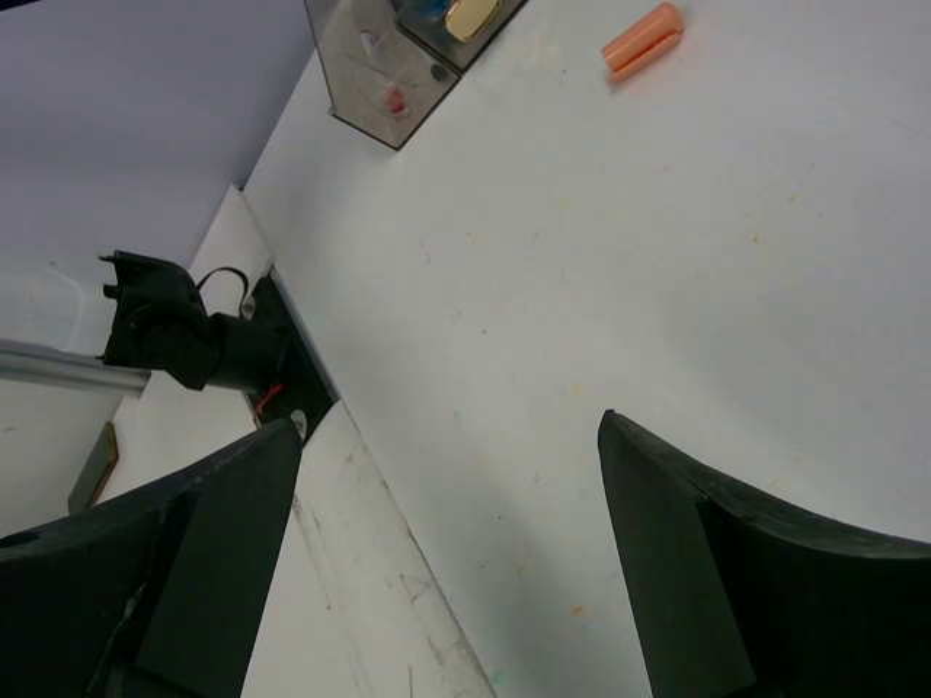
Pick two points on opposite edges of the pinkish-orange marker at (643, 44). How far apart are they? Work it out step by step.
Actual size ~ 2.0 cm
Endpoints: (631, 28), (655, 59)
Apparent size = sqrt((655 - 631)**2 + (59 - 28)**2) = 39 px
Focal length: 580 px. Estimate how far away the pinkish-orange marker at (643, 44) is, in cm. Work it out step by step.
Depth = focal length * actual size / apparent size = 580 * 2.0 / 39 = 29.7 cm
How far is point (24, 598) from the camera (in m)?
0.057
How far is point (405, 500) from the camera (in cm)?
37.5
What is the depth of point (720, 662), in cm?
7.7
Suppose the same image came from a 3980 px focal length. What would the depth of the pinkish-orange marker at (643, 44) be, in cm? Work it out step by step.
Depth = focal length * actual size / apparent size = 3980 * 2.0 / 39 = 204.1 cm
